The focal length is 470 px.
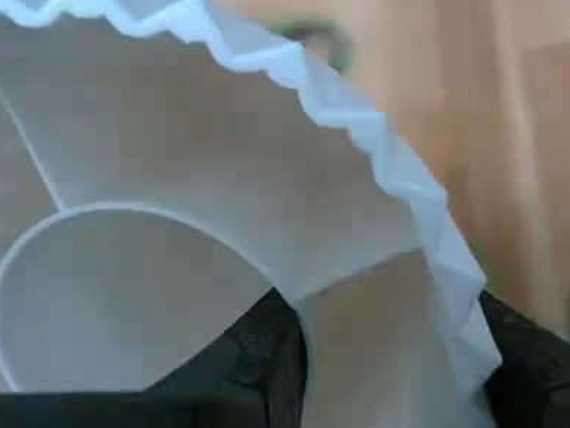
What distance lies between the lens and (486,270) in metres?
0.29

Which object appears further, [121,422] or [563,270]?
[563,270]

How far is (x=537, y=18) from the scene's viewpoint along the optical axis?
0.26 metres

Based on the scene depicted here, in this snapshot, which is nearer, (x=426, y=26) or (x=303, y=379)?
(x=303, y=379)

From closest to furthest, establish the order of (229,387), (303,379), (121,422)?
(121,422) → (229,387) → (303,379)

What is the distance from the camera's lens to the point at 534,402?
0.195 ft

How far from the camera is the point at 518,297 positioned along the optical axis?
0.29 meters

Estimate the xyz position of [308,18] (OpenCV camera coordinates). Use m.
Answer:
(0.016, -0.123, 0.295)

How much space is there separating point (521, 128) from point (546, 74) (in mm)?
34

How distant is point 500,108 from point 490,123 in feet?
0.03

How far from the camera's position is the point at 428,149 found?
0.955ft

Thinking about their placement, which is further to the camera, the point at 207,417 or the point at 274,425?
the point at 274,425

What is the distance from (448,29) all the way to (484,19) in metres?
0.02

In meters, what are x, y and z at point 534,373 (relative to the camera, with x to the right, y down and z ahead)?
(0.034, 0.022, 0.060)

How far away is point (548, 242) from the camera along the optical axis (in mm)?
283

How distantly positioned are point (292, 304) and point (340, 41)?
0.789ft

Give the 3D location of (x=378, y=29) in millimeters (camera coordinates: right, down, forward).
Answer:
(58, -114, 286)

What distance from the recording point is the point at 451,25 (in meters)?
0.28

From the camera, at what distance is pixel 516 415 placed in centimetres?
6.5

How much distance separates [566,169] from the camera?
27.3 centimetres

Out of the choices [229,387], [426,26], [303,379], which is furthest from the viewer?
[426,26]

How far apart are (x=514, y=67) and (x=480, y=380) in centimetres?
25.1
